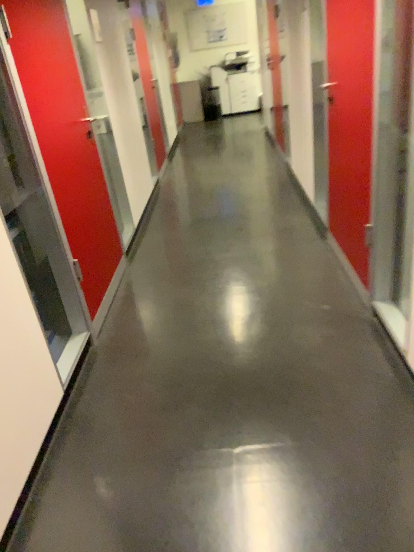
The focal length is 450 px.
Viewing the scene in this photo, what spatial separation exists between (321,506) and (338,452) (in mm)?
229

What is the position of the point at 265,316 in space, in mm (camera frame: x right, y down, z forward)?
(326, 259, 2506)

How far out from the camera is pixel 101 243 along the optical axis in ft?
8.92

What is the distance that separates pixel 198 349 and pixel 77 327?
0.64 metres

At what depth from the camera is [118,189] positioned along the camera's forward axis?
11.1 ft

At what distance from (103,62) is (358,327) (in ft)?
8.08

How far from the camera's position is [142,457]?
5.73 feet

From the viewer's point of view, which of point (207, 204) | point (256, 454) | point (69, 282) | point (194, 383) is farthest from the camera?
point (207, 204)

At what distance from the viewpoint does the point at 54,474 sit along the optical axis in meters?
1.73

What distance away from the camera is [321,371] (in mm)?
2047

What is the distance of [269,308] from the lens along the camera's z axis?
2576 millimetres

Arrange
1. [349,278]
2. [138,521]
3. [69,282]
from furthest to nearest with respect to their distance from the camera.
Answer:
[349,278] > [69,282] > [138,521]

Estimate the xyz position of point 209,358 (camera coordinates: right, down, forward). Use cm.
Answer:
(2, 44, 225)

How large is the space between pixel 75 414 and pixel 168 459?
0.53 m

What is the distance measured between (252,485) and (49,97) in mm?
1905

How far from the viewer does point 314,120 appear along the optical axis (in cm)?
355

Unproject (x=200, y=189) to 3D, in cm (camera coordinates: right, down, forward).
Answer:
(-6, -85, 481)

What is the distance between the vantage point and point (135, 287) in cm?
302

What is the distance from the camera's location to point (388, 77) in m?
1.85

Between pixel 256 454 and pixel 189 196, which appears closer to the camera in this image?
pixel 256 454

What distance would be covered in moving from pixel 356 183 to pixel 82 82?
66.7 inches

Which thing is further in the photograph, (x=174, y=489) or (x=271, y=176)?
(x=271, y=176)

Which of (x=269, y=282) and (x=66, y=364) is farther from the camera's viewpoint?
(x=269, y=282)
